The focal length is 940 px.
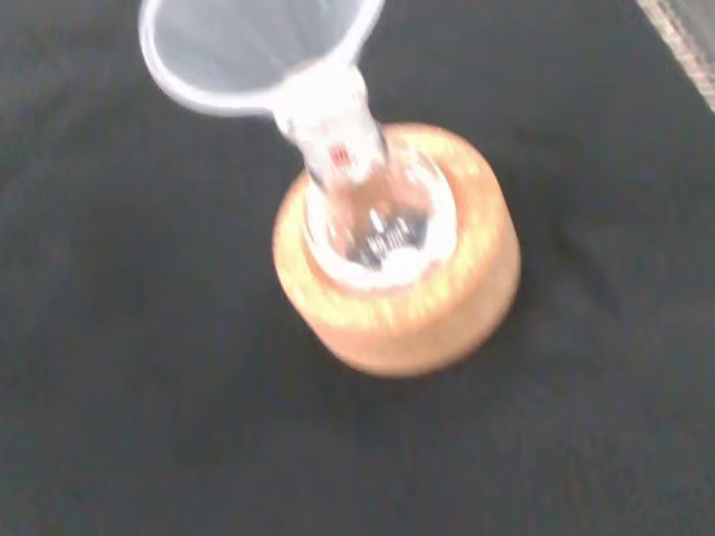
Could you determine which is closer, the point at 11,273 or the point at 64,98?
the point at 11,273

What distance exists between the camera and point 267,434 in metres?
0.323

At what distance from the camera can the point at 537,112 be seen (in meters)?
0.356

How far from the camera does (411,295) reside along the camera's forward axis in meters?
0.289

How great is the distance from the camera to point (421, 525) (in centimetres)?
28.9

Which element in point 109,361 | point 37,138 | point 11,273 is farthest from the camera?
point 37,138

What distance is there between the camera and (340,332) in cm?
29.8

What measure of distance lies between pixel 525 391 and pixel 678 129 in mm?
110

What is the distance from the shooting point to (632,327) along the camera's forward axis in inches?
11.75

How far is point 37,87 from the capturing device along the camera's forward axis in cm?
46.3

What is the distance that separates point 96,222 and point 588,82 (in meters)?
0.208

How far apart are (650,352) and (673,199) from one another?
0.057 meters

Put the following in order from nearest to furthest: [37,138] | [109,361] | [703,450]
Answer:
1. [703,450]
2. [109,361]
3. [37,138]

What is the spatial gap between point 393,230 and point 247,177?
119mm

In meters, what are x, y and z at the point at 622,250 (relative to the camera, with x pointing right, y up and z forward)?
(0.088, 0.006, 0.314)

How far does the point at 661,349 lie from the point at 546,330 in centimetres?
3.6

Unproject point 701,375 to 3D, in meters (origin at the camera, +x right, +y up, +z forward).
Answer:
(0.103, -0.032, 0.283)

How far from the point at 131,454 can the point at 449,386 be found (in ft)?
0.384

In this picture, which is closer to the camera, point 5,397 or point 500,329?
point 500,329

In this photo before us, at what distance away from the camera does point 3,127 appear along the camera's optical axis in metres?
0.457

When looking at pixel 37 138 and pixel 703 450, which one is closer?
pixel 703 450

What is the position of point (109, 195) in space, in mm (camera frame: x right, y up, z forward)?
(-106, 31, 409)

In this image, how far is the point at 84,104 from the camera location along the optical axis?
1.462 ft
